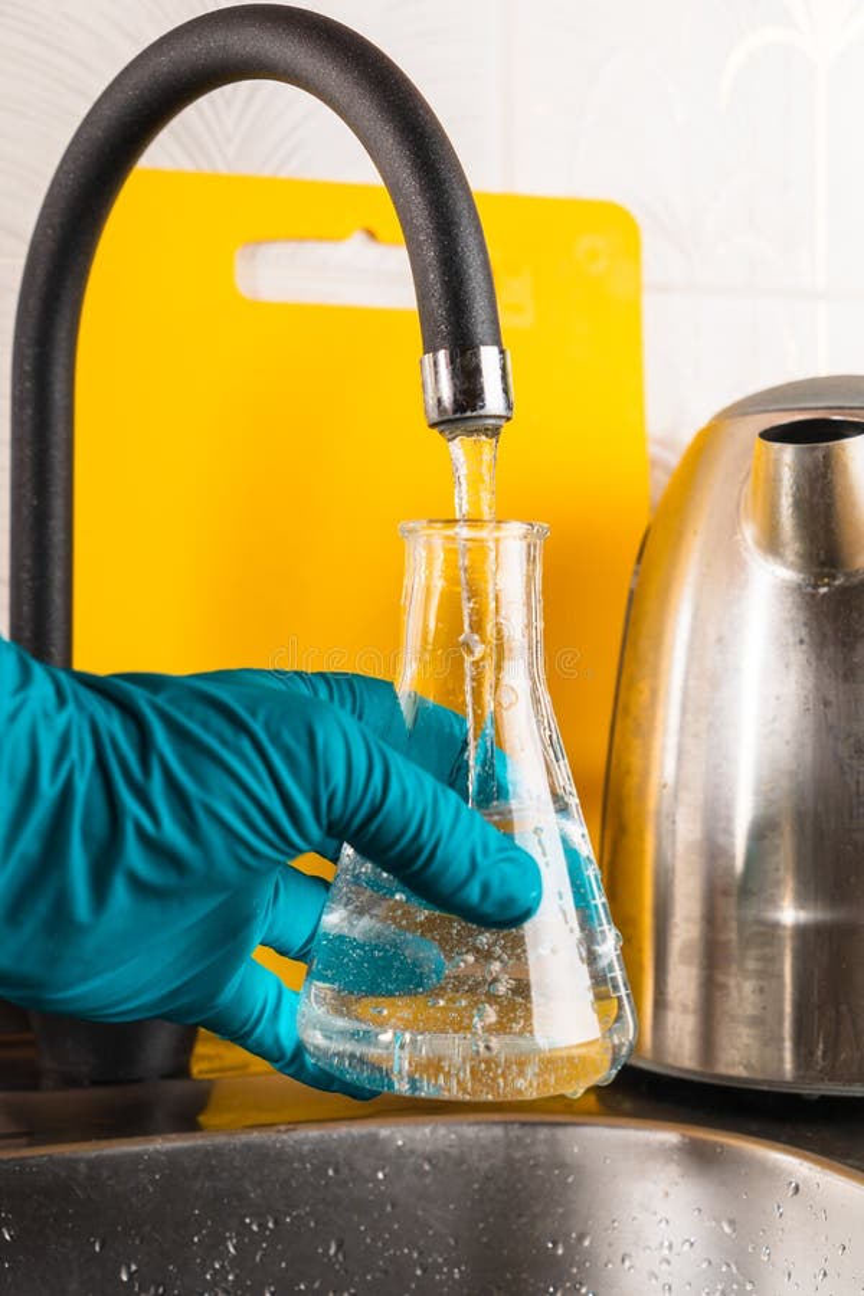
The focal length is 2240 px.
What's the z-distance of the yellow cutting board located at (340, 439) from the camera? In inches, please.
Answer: 32.7 inches.
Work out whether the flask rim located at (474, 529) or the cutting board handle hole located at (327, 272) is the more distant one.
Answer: The cutting board handle hole.
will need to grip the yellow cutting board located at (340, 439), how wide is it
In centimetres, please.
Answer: 20.8 centimetres.
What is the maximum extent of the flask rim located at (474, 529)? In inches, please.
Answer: 1.4 inches.
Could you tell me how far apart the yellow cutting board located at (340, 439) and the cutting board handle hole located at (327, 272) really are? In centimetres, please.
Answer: 6.4 centimetres.
